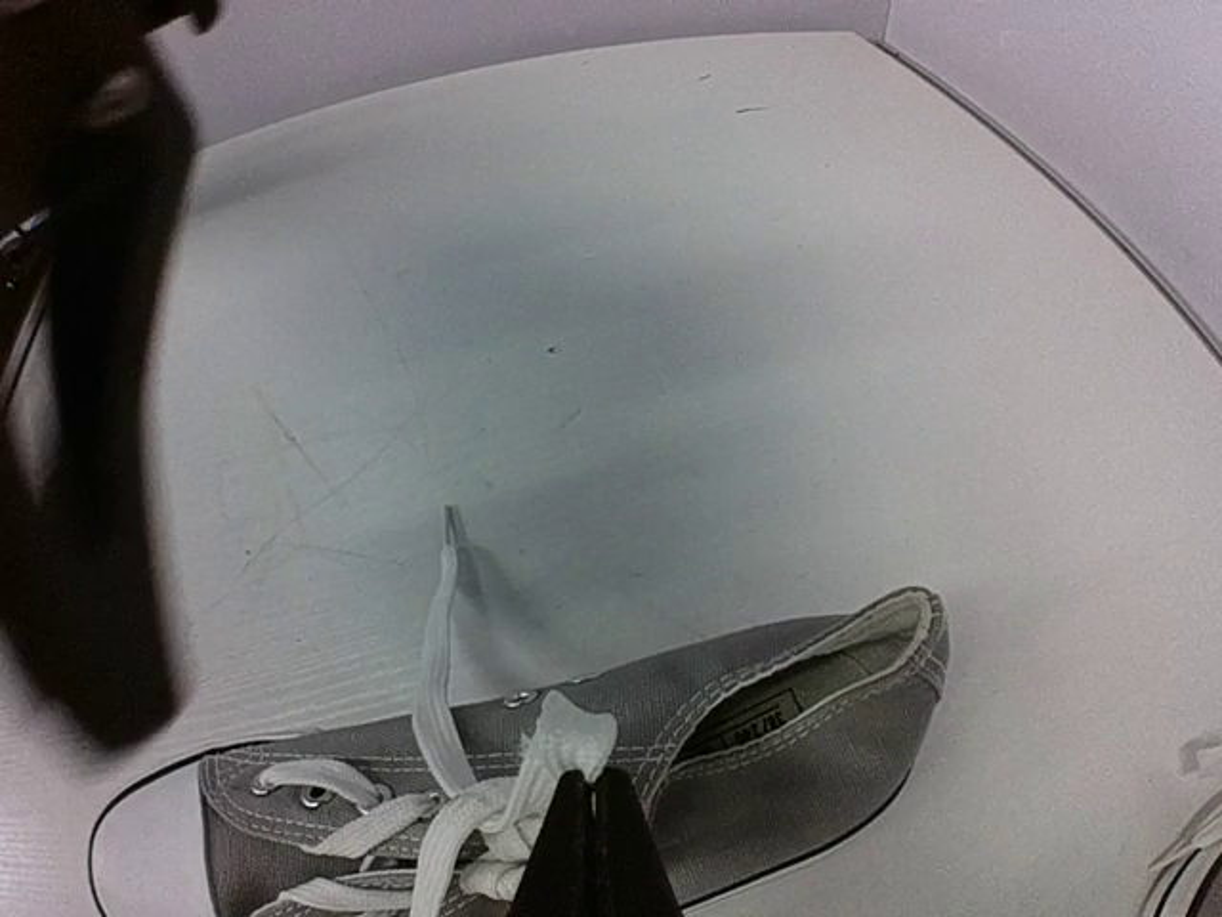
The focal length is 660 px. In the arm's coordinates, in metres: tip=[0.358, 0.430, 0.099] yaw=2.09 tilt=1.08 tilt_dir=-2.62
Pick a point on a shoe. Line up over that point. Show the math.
Shoe: pixel (770, 736)
Going straight down, the gripper lands at: (611, 827)
Gap right in the picture ≈ 0.039 m
Gap up in the picture ≈ 0.017 m
Picture right, in the arm's axes = (cos(yaw), sin(yaw)) = (cos(2.09), sin(2.09)) = (-0.496, 0.868)
Picture up, in the arm's axes = (-sin(yaw), cos(yaw)) = (-0.868, -0.496)
Move = gap right × picture right + gap up × picture up = 0.039 × (-0.496, 0.868) + 0.017 × (-0.868, -0.496) = (-0.034, 0.025) m
Goal = tip + move = (0.358, 0.430) + (-0.034, 0.025) = (0.324, 0.455) m
Distance to move = √((-0.034)² + 0.025²) = 0.042 m
Lined up before the move (within 0.02 m)? 0.042 ≥ 0.02, so no
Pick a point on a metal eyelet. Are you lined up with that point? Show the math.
Metal eyelet: pixel (312, 797)
Going straight down, the gripper lands at: (611, 827)
Gap right in the picture ≈ -0.075 m
Gap up in the picture ≈ 0.000 m
Picture right, in the arm's axes = (cos(yaw), sin(yaw)) = (cos(2.09), sin(2.09)) = (-0.496, 0.868)
Picture up, in the arm's axes = (-sin(yaw), cos(yaw)) = (-0.868, -0.496)
Move = gap right × picture right + gap up × picture up = -0.075 × (-0.496, 0.868) + 0.000 × (-0.868, -0.496) = (0.037, -0.065) m
Goal = tip + move = (0.358, 0.430) + (0.037, -0.065) = (0.395, 0.365) m
Distance to move = √(0.037² + (-0.065)²) = 0.075 m
Lined up (within 0.02 m)? 0.075 ≥ 0.02, so no
